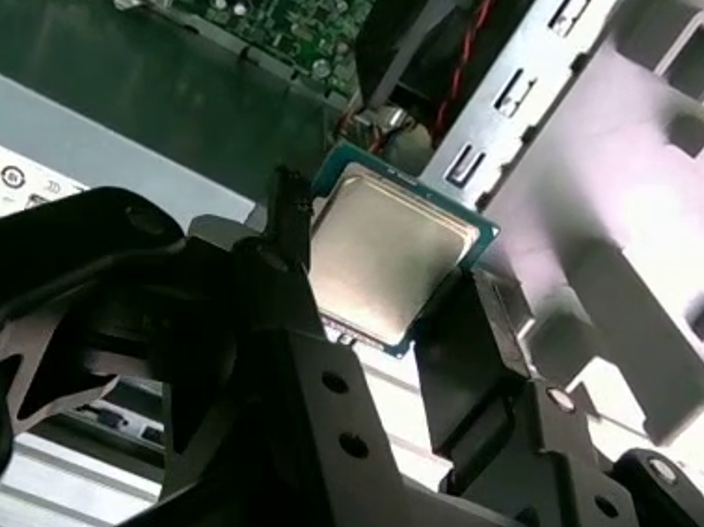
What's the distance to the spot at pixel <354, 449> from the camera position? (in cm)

about 8.4 cm

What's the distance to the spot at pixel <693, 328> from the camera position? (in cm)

about 41.8 cm

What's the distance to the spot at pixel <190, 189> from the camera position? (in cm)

about 21.1 cm

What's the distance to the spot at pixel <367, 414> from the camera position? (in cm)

about 8.8 cm

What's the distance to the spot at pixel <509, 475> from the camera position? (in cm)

about 11.3 cm

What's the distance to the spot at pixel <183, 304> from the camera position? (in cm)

about 10.5 cm

